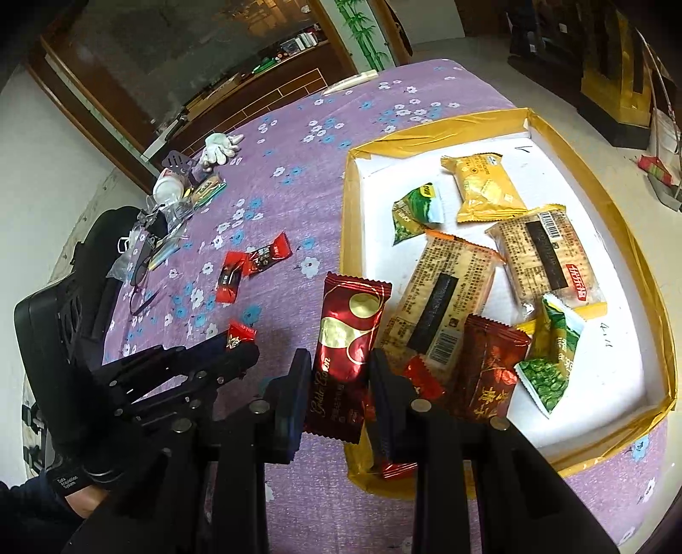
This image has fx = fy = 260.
Question: Checking: how far is the point at column 323, row 243 from the point at column 266, row 412?
A) 22 cm B) 11 cm
Answer: A

Question: Tell me how much more distant the point at column 196, row 219 is than the point at column 394, row 411.
A) 63 cm B) 38 cm C) 104 cm
Answer: B

Question: Need to know the nearer one: the point at column 221, row 157 or the point at column 311, row 132.
A) the point at column 221, row 157 B) the point at column 311, row 132
Answer: B

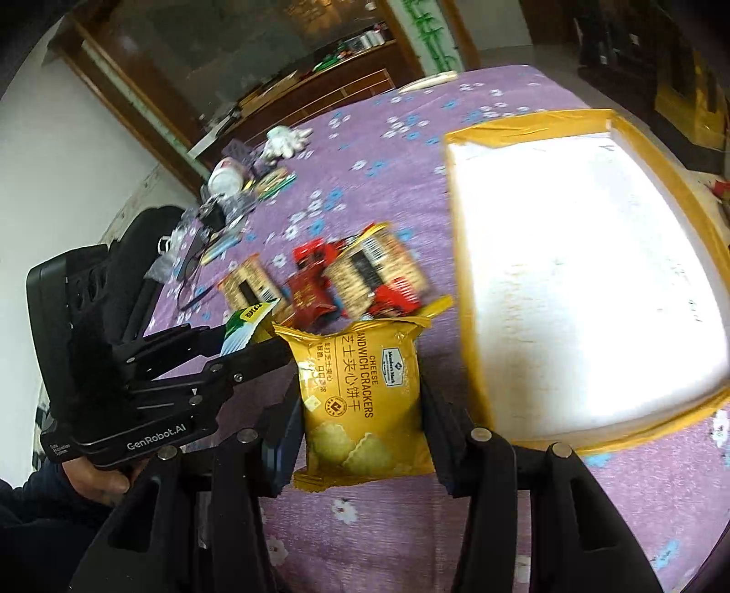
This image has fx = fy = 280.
Question: Checking: how far is the point at column 223, row 274 from the point at column 286, row 132?
A) 43 cm B) 65 cm C) 96 cm
Answer: A

Question: Tell me how much more distant the point at column 286, row 132 is than the point at column 485, row 267.
A) 38 cm B) 23 cm C) 13 cm
Answer: A

Question: Need to know the nearer one: the point at column 409, row 427 or the point at column 254, row 82.
A) the point at column 254, row 82 B) the point at column 409, row 427
Answer: B

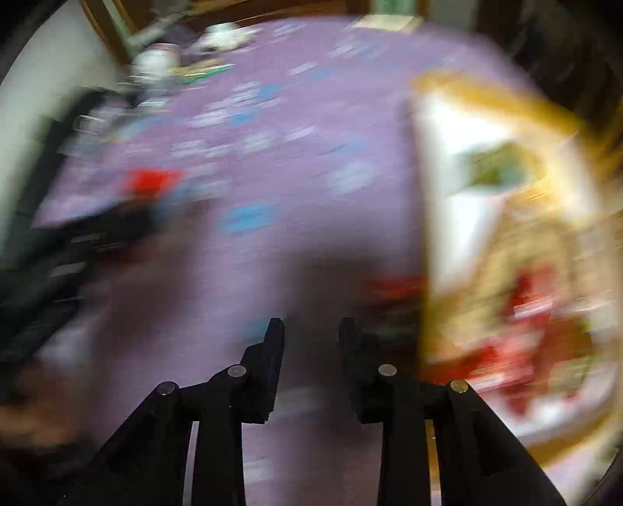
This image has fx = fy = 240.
Question: Checking: how far is the point at column 319, row 379 from the point at column 460, row 85?
A) 54 cm B) 30 cm
Answer: B

Question: Tell me how much more distant the point at column 460, row 85 is than the point at column 319, row 379.
A) 3 cm B) 12 cm C) 7 cm D) 5 cm
Answer: A

Question: Need to know the nearer one: the point at column 316, row 59 or the point at column 282, row 467.
A) the point at column 316, row 59 B) the point at column 282, row 467
Answer: B

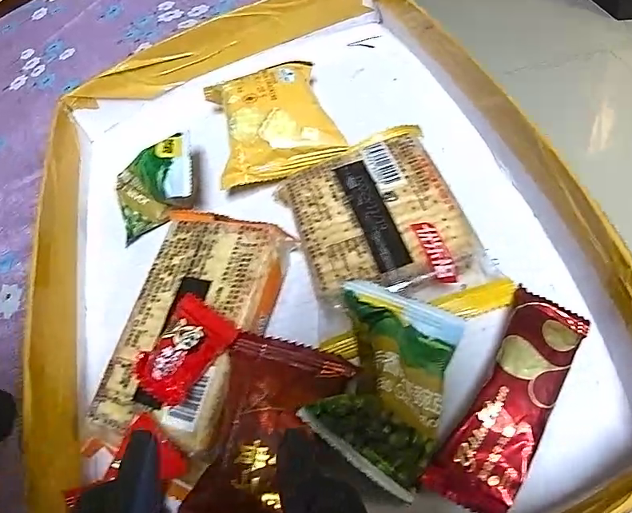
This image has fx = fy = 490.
Question: Checking: how far is the point at column 509, row 9 from the point at column 212, row 202?
A) 284 cm B) 122 cm C) 186 cm
Answer: C

Question: Tell me how much more distant the point at column 509, row 9 is than the point at column 577, row 478.
A) 148 cm B) 68 cm
Answer: A

Question: Need to know the nearer one: the point at column 186, row 87 or the point at column 408, row 104.
A) the point at column 186, row 87 B) the point at column 408, row 104
Answer: B

